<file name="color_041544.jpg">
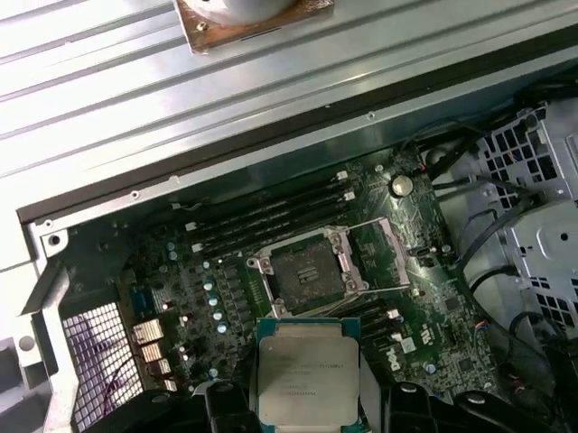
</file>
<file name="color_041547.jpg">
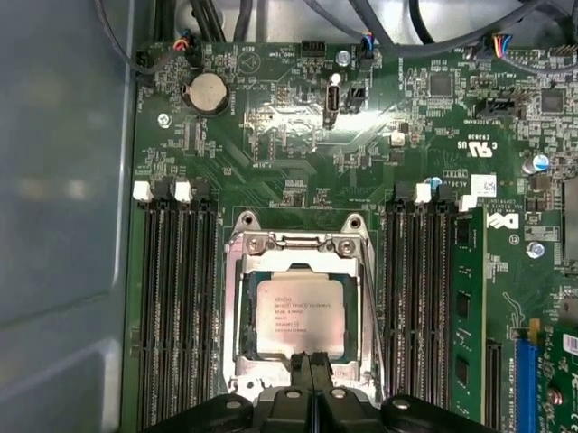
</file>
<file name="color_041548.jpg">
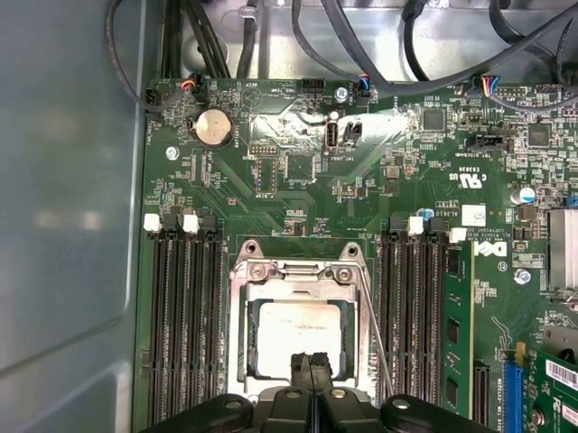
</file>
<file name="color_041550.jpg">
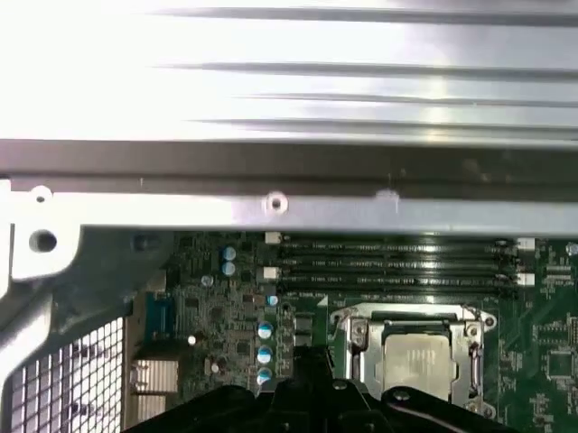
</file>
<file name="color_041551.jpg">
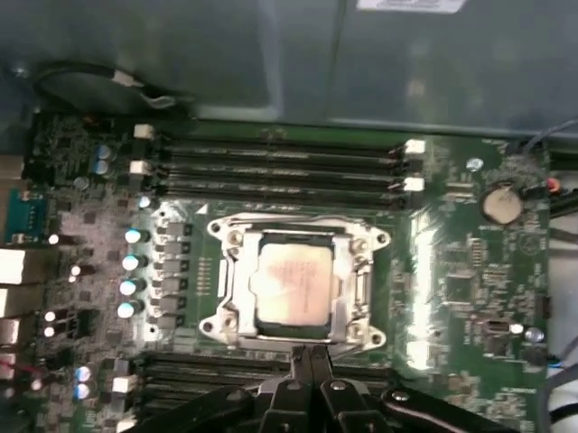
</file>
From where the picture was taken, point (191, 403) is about 96 mm away.
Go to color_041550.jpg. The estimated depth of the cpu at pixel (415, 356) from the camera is 212 mm.
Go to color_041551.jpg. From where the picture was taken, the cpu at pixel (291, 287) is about 194 mm away.
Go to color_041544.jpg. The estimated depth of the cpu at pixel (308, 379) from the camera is 152 mm.
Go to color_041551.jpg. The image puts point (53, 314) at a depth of 192 mm.
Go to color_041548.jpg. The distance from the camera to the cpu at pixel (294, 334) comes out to 187 mm.
